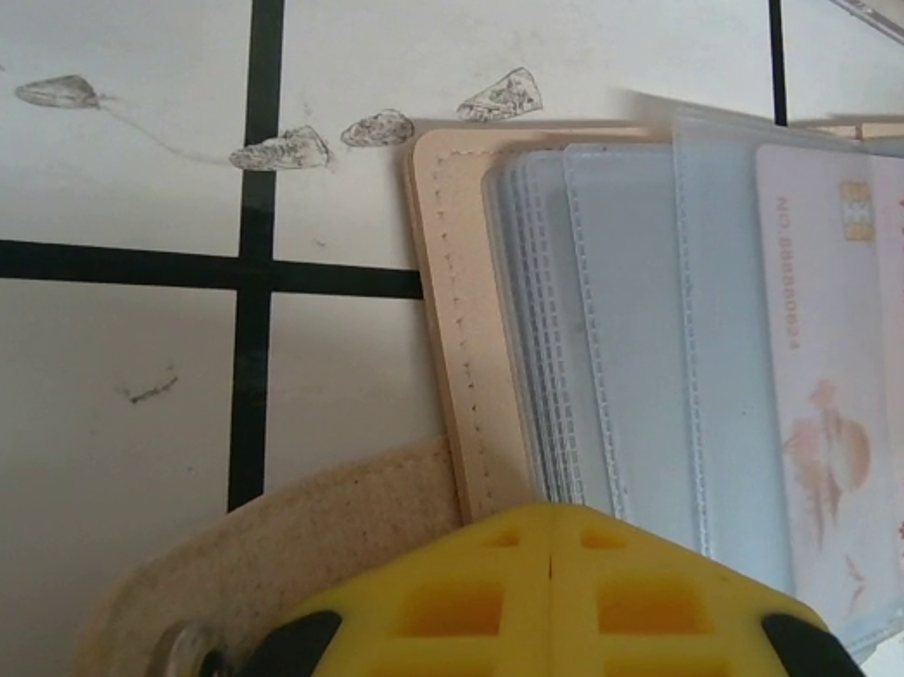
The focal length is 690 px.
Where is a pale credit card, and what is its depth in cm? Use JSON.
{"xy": [849, 223], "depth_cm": 13.2}
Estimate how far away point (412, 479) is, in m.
0.090
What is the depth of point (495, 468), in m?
0.094
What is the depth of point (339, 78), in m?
0.091
